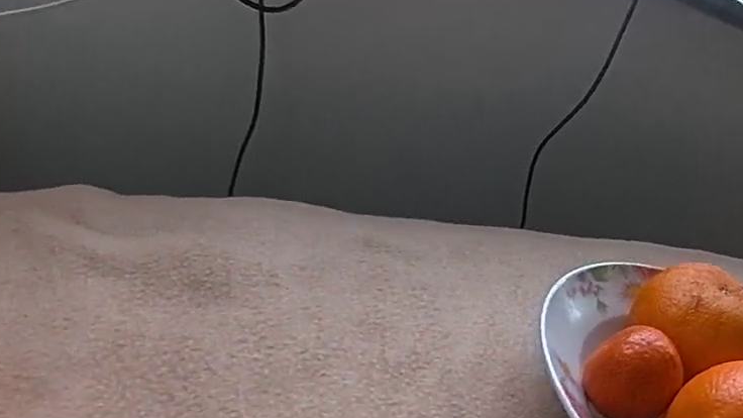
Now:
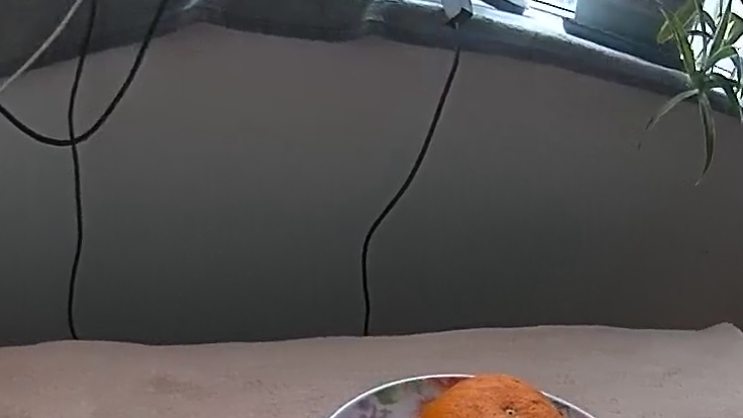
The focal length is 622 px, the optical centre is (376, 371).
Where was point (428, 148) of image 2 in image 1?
[599, 74]
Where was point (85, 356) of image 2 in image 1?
[283, 213]
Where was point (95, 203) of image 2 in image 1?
[276, 81]
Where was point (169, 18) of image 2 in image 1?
out of view
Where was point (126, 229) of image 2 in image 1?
[304, 111]
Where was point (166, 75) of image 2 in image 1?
out of view
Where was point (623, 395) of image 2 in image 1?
out of view
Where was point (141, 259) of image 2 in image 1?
[314, 143]
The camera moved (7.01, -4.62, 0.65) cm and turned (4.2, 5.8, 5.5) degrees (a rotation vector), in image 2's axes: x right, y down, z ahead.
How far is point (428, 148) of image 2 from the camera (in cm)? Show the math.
Match in image 1: (599, 74)
Lens distortion: too large to triangulate
Estimated depth ≈ 45.7 cm
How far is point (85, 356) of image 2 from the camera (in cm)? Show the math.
Match in image 1: (283, 213)
Lens distortion: too large to triangulate
Estimated depth ≈ 31.3 cm
